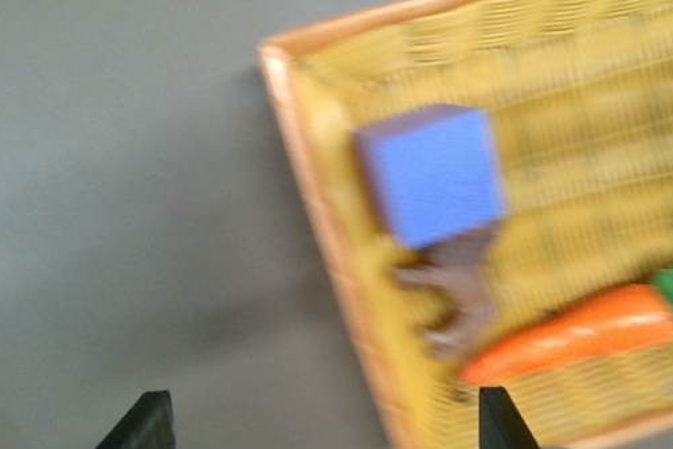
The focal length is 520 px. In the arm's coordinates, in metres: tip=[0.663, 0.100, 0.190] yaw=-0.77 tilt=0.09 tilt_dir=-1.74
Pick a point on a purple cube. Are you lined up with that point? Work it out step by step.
Purple cube: pixel (430, 157)
Spot straight below the gripper: (330, 271)
Offset right in the picture ≈ 0.055 m
Offset up in the picture ≈ 0.063 m
Picture right, in the arm's axes = (cos(yaw), sin(yaw)) = (cos(-0.77), sin(-0.77)) = (0.718, -0.696)
Picture up, in the arm's axes = (-sin(yaw), cos(yaw)) = (0.696, 0.718)
Move = offset right · picture right + offset up · picture up = 0.055 · (0.718, -0.696) + 0.063 · (0.696, 0.718) = (0.083, 0.007) m
Goal = tip + move = (0.663, 0.100) + (0.083, 0.007) = (0.746, 0.107) m
Distance to move = √(0.083² + 0.007²) = 0.083 m
Lined up (within 0.02 m)? 0.083 ≥ 0.02, so no
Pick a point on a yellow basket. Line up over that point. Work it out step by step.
Yellow basket: pixel (585, 46)
Spot straight below the gripper: (330, 271)
Offset right in the picture ≈ 0.167 m
Offset up in the picture ≈ 0.127 m
Picture right, in the arm's axes = (cos(yaw), sin(yaw)) = (cos(-0.77), sin(-0.77)) = (0.718, -0.696)
Picture up, in the arm's axes = (-sin(yaw), cos(yaw)) = (0.696, 0.718)
Move = offset right · picture right + offset up · picture up = 0.167 · (0.718, -0.696) + 0.127 · (0.696, 0.718) = (0.208, -0.025) m
Goal = tip + move = (0.663, 0.100) + (0.208, -0.025) = (0.871, 0.075) m
Distance to move = √(0.208² + (-0.025)²) = 0.209 m
Already lined up (within 0.02 m)? 0.209 ≥ 0.02, so no
